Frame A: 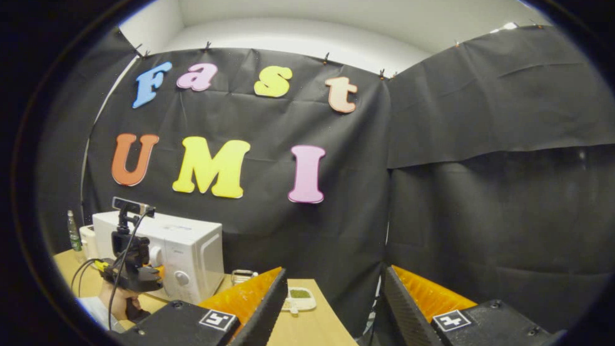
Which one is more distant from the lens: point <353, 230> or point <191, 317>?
Point <353, 230>.
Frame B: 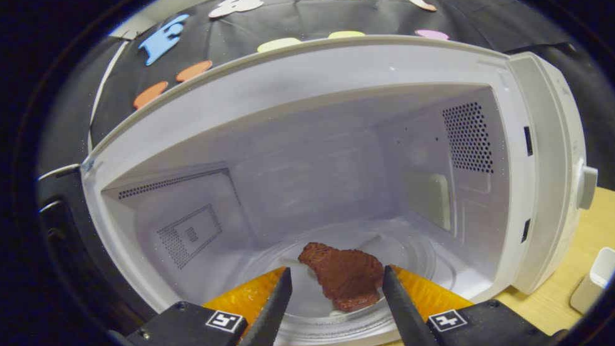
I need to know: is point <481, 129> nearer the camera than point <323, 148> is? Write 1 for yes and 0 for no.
1
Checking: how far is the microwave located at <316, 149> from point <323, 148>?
Roughly 1.3 cm.
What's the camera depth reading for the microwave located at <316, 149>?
Roughly 36.7 cm.
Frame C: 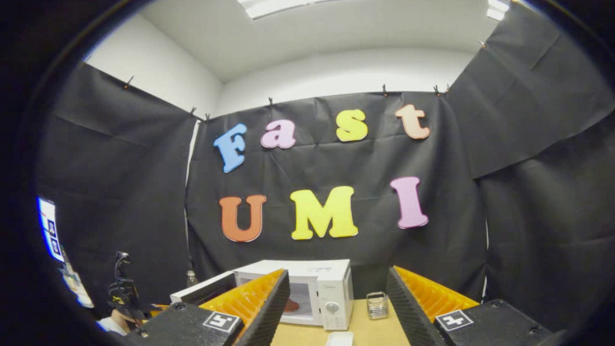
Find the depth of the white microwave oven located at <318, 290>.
Roughly 52.2 cm.
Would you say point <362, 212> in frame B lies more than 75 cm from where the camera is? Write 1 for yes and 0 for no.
0
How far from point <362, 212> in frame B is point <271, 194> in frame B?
Roughly 18.7 cm.
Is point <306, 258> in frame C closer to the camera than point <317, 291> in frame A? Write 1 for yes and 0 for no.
0
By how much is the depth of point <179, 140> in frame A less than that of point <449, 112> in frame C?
16.3 cm.
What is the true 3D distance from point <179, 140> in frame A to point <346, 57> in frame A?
Roughly 121.5 cm.
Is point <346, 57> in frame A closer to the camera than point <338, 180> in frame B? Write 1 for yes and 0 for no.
0
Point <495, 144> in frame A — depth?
Roughly 46.9 cm.
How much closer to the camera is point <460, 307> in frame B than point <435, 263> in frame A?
56.2 cm.
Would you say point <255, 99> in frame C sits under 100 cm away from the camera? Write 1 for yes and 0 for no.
0
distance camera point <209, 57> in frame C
Roughly 186.3 cm.
